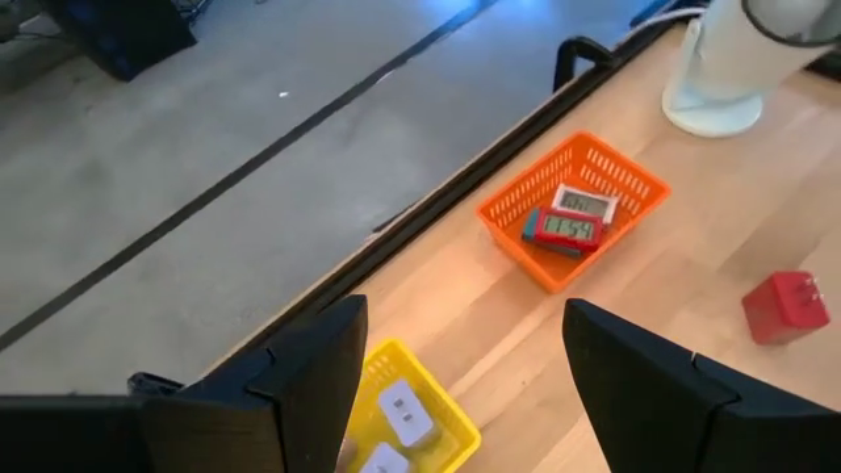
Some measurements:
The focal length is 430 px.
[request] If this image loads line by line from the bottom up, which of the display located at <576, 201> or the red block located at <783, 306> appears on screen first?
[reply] the red block
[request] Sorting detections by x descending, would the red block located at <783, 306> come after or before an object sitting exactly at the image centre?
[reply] before
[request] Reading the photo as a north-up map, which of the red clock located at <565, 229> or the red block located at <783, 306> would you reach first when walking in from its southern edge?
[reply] the red block
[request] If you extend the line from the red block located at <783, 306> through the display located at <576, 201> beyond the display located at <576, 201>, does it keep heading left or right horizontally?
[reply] left
